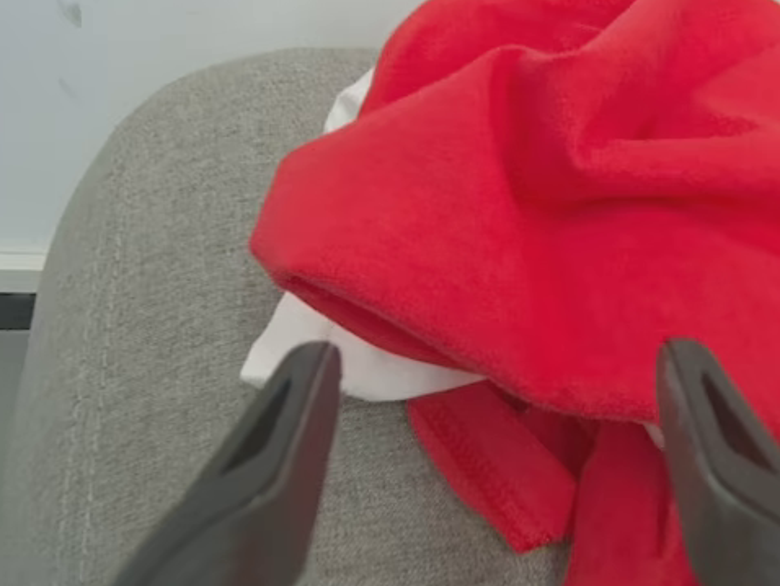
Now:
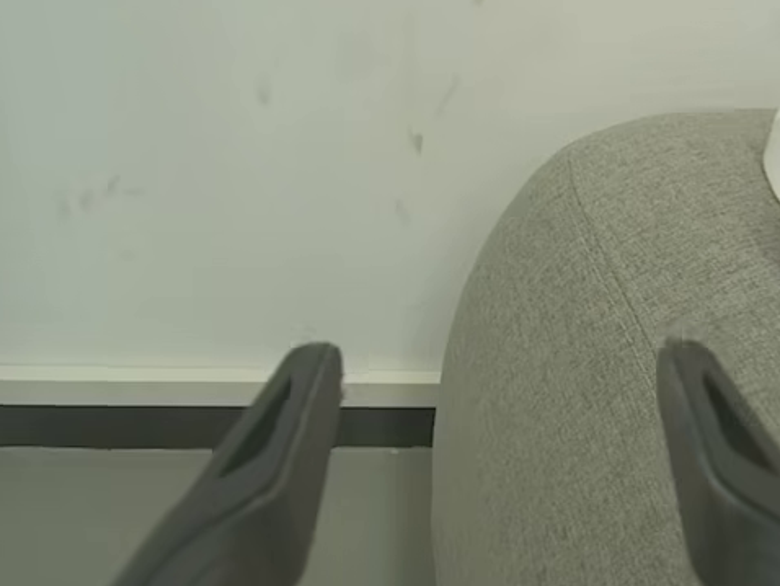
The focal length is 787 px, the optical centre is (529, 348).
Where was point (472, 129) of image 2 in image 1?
[140, 8]
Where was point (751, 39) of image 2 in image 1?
out of view
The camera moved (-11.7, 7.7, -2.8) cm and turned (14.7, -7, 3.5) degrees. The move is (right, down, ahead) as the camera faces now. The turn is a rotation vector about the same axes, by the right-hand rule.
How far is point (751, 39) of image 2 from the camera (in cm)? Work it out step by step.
Same point in image 1: out of view, so can't triangulate
Depth: about 45.9 cm
